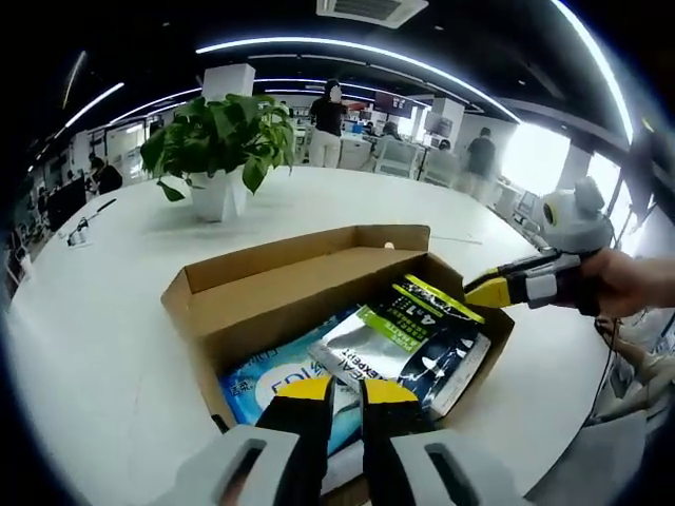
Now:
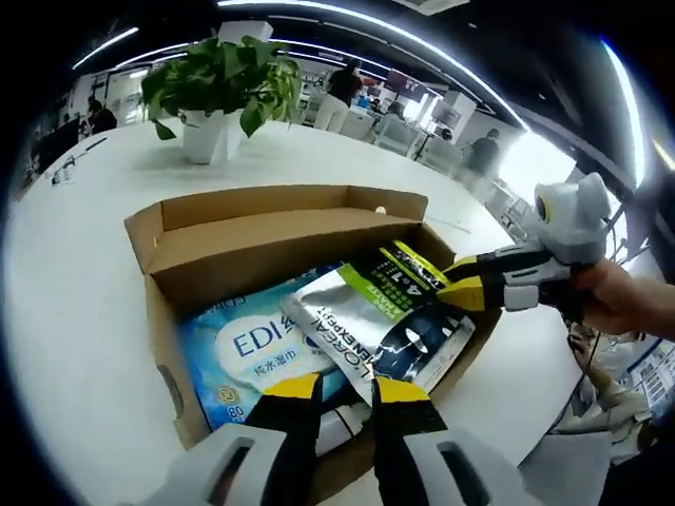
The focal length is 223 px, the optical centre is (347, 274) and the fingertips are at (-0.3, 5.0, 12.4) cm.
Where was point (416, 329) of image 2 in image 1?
[431, 356]
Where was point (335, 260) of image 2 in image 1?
[353, 304]
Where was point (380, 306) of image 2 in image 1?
[397, 340]
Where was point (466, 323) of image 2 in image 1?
[481, 339]
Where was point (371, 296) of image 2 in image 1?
[389, 333]
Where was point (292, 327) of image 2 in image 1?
[321, 370]
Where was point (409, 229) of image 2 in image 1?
[417, 261]
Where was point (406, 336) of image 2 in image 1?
[423, 364]
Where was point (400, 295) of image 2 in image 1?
[415, 327]
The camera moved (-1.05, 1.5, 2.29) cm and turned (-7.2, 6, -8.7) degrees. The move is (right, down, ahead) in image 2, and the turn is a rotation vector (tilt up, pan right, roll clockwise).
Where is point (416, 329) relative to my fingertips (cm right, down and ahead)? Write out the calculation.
Match in image 1: (431, 356)
Lens distortion: too large to triangulate
Depth by eye ≈ 17.6 cm
Right of the camera ≈ 5.7 cm
Down from the camera ≈ 4.6 cm
Offset = (right, down, depth) − fingertips = (5.7, 4.6, 17.6) − (-0.3, 5.0, 12.4) = (6.0, -0.4, 5.2) cm
Is that point where the fingertips would close? no
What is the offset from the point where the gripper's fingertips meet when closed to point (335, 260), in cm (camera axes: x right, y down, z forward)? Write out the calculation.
Match in image 1: (353, 304)
Lens distortion: small
With the camera's turn undone = (353, 304) rotated by (7.2, -6, 8.7) degrees = (327, 275)
Shift in y = 275 − 260 = 15 px
Pixels from centre = 275 − 274 = 1 px
Depth = (focal length × move down − pixels from centre × move ahead) / shift = (223 × 1.5 − 1 × 2.29) / 15 = (334.5 − 2.29) / 15 = 332.21 / 15 = 22.1 cm
Right of the camera = (x − centre x) × depth / focal length = (335 − 347) × 22.1 / 223 = -1.2 cm
Down from the camera = (y − centre y) × depth / focal length = (260 − 274) × 22.1 / 223 = -1.4 cm
Offset = (right, down, depth) − fingertips = (-1.2, -1.4, 22.1) − (-0.3, 5.0, 12.4) = (-0.9, -6.4, 9.7) cm
Is that point where the fingertips would close? no
